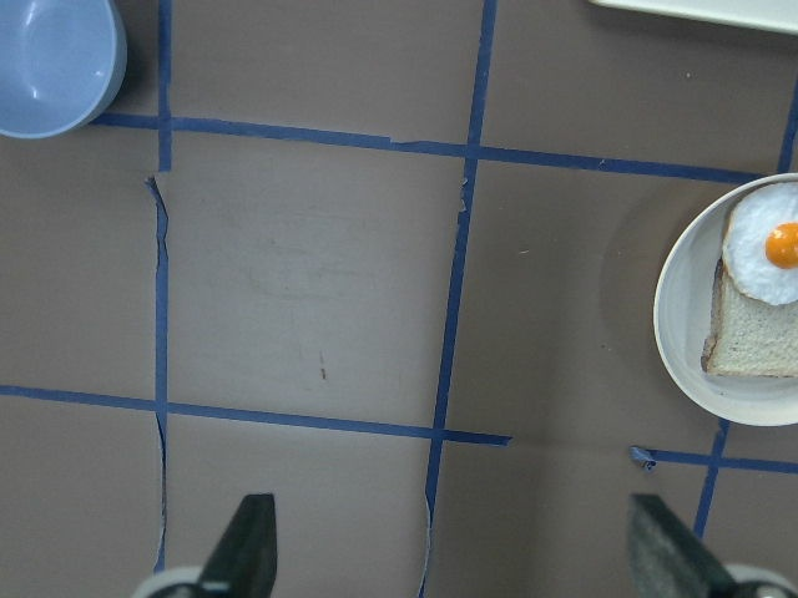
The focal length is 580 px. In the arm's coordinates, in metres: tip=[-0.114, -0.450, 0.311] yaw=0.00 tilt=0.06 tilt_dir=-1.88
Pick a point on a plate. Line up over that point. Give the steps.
Plate: pixel (754, 401)
Going straight down, the gripper lands at: (427, 306)
Offset right in the picture ≈ 0.266 m
Offset up in the picture ≈ -0.083 m
Picture right, in the arm's axes = (cos(yaw), sin(yaw)) = (cos(0.00), sin(0.00)) = (1.000, 0.000)
Picture up, in the arm's axes = (-sin(yaw), cos(yaw)) = (0.000, 1.000)
Move = offset right × picture right + offset up × picture up = 0.266 × (1.000, 0.000) + (-0.083) × (0.000, 1.000) = (0.266, -0.083) m
Target = tip + move = (-0.114, -0.450) + (0.266, -0.083) = (0.152, -0.533) m
Distance to move = √(0.266² + (-0.083)²) = 0.279 m
Lined up before moving (within 0.02 m)? 0.279 ≥ 0.02, so no
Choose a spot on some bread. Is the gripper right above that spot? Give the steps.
Bread: pixel (752, 341)
Going straight down, the gripper lands at: (427, 306)
Offset right in the picture ≈ 0.254 m
Offset up in the picture ≈ -0.030 m
Picture right, in the arm's axes = (cos(yaw), sin(yaw)) = (cos(0.00), sin(0.00)) = (1.000, 0.000)
Picture up, in the arm's axes = (-sin(yaw), cos(yaw)) = (0.000, 1.000)
Move = offset right × picture right + offset up × picture up = 0.254 × (1.000, 0.000) + (-0.030) × (0.000, 1.000) = (0.254, -0.030) m
Target = tip + move = (-0.114, -0.450) + (0.254, -0.030) = (0.140, -0.480) m
Distance to move = √(0.254² + (-0.030)²) = 0.256 m
Lined up (within 0.02 m)? 0.256 ≥ 0.02, so no
